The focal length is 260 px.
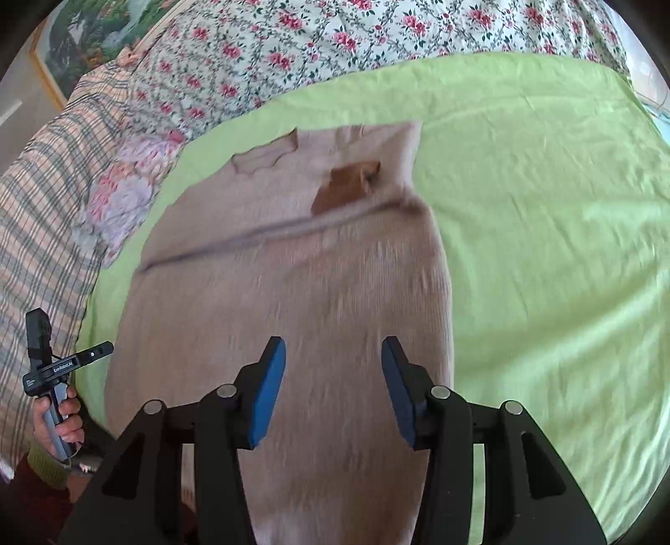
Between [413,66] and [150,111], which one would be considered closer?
[413,66]

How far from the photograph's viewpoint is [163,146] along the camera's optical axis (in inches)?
21.99

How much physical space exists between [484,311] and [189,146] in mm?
761

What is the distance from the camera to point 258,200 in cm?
30.3

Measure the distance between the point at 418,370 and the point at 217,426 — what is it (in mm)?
72

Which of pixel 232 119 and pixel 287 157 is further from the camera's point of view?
pixel 232 119

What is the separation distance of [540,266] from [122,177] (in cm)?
85.9

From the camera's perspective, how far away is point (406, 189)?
209 mm

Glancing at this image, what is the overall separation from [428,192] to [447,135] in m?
0.110

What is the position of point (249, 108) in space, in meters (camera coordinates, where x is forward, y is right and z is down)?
(0.490, -0.195, -0.406)

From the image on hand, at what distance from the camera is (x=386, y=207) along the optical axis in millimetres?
214

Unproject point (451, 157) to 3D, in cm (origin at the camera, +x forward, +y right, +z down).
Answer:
(23.4, 12.8, -13.2)

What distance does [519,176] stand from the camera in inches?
7.12

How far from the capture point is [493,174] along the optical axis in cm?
19.6

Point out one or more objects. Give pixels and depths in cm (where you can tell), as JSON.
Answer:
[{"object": "plaid cloth", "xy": [45, 201]}, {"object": "green sheet", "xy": [544, 251], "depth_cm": 14.1}, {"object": "brown cuff", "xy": [347, 186], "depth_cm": 24.8}]

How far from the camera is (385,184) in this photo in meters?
0.226

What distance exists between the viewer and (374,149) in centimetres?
27.3
